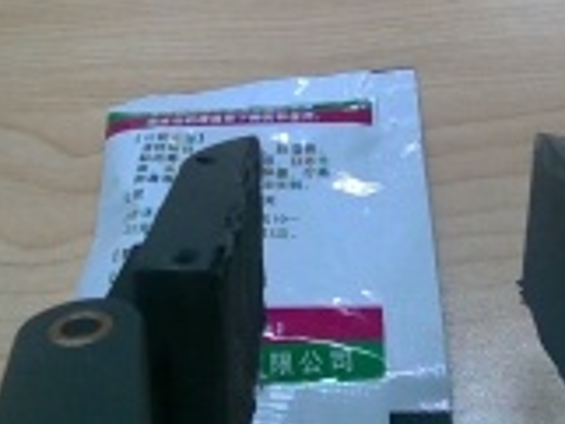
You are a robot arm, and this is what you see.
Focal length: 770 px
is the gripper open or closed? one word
Open
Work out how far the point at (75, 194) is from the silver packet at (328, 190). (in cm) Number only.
6.0
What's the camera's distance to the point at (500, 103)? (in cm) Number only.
16.3
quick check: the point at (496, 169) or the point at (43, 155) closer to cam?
point at (496, 169)
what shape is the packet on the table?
Roughly rectangular and flat
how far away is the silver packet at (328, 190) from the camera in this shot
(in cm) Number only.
15.5
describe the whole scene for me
A pale, shiny packet with printed Chinese text and red and green bands lies on a light wood-grain surface. Dark gripper fingers come in at the left and right, and the left one covers part of the packet. The image is somewhat blurry, with glare on the packaging.
